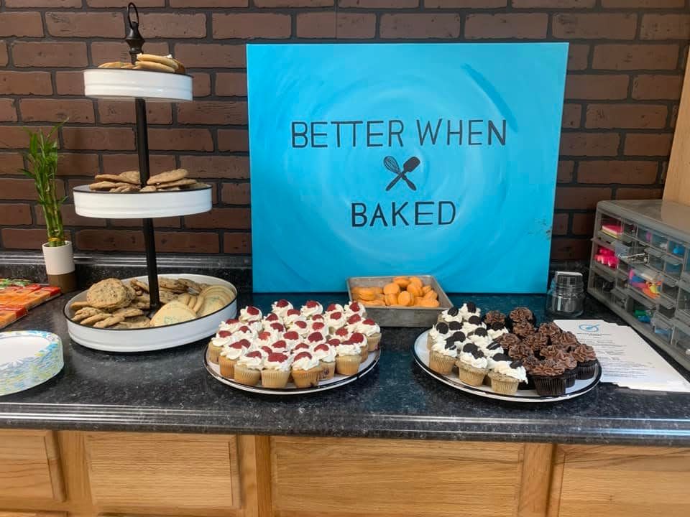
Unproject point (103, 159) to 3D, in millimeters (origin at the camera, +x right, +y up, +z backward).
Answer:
(-780, 322, -1635)

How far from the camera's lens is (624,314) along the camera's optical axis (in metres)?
1.42

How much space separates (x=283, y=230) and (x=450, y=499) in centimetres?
95

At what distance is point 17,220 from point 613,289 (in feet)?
6.28

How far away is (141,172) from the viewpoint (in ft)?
4.14

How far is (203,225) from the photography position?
1.69 m

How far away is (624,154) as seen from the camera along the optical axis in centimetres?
161

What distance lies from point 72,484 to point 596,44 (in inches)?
71.2

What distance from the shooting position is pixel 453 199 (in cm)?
162

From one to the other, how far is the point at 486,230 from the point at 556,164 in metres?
0.30

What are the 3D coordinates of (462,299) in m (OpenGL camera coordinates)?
(0.38, -0.13, -1.64)

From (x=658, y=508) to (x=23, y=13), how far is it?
83.0 inches

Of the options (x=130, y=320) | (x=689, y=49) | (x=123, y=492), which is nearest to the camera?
(x=123, y=492)

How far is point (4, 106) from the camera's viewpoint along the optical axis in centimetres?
160

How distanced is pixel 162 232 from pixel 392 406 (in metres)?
1.05

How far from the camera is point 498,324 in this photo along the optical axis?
49.4 inches

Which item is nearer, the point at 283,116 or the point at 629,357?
the point at 629,357

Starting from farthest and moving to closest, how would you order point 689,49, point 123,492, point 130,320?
point 689,49, point 130,320, point 123,492

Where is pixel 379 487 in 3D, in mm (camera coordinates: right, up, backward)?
(70, -468, -1029)

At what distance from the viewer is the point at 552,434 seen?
96 cm

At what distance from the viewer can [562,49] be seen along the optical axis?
59.9 inches

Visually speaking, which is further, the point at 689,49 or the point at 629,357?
the point at 689,49

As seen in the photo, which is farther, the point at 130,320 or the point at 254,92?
the point at 254,92
